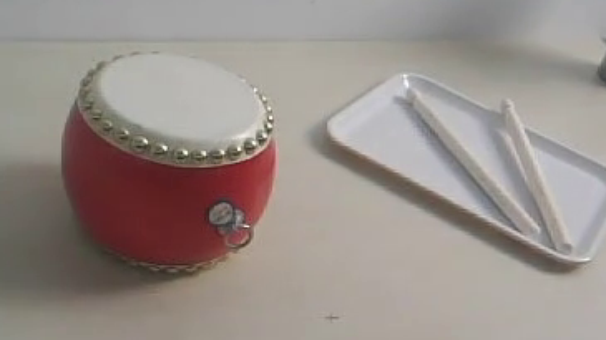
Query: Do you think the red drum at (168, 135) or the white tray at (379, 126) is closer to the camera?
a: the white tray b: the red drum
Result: b
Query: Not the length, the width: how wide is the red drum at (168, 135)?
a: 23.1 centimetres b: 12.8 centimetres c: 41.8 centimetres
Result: b
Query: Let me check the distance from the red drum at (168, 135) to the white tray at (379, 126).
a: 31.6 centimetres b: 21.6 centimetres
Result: a
